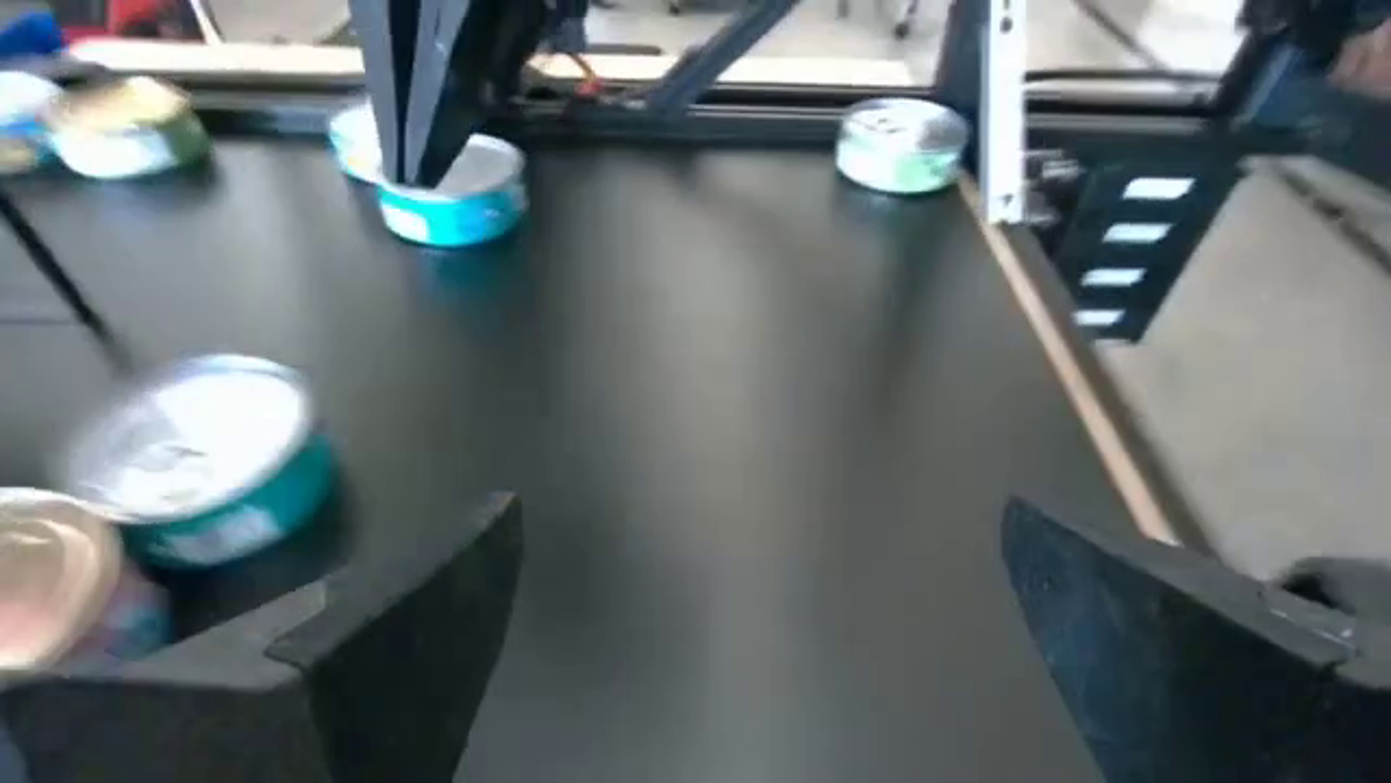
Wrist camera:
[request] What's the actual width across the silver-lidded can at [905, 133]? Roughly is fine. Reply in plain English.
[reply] Edge to edge, the silver-lidded can at [905, 133] spans 84 mm.
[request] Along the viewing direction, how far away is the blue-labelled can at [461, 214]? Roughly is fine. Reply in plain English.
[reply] From where the picture was taken, the blue-labelled can at [461, 214] is about 403 mm away.
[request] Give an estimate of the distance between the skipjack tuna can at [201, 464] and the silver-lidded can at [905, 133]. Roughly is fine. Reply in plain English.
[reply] The straight-line distance between the skipjack tuna can at [201, 464] and the silver-lidded can at [905, 133] is 433 mm.
